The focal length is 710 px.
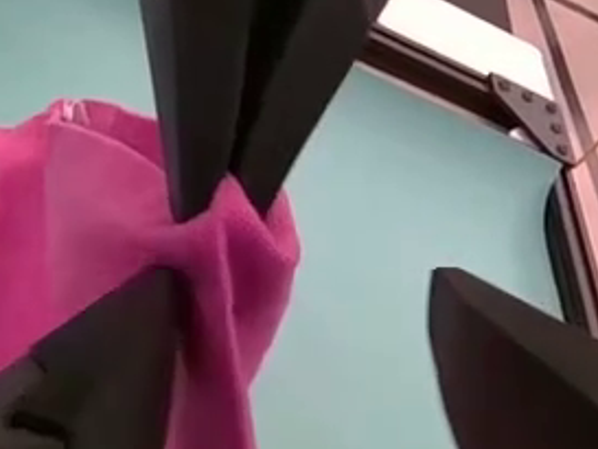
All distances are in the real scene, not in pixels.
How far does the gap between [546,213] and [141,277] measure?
394mm

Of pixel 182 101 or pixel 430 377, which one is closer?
pixel 182 101

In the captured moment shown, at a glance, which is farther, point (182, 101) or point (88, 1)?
point (88, 1)

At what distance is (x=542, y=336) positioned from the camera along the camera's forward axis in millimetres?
83

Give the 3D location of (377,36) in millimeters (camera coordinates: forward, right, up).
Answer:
(463, 51, 124)

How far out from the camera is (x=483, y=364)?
0.288ft

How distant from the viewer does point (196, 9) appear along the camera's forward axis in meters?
0.095

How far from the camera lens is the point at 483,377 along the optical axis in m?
0.088

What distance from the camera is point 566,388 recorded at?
0.071 meters

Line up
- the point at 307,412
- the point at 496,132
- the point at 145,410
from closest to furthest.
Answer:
the point at 145,410, the point at 307,412, the point at 496,132

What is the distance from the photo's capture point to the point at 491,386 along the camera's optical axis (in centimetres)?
8.6

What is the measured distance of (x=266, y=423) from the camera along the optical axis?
30.3cm

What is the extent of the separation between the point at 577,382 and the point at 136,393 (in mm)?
45

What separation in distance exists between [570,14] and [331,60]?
3038 millimetres

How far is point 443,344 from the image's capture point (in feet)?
0.326

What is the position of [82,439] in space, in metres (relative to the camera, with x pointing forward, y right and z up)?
(0.060, -0.019, -0.018)

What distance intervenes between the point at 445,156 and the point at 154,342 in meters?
0.373

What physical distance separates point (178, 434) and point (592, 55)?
9.558 feet

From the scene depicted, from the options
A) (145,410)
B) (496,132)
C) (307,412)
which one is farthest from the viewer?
(496,132)

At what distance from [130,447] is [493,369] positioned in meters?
0.042

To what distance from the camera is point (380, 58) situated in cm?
46.4

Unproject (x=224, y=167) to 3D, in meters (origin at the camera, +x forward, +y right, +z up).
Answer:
(0.105, -0.011, 0.009)

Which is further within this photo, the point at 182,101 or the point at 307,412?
the point at 307,412
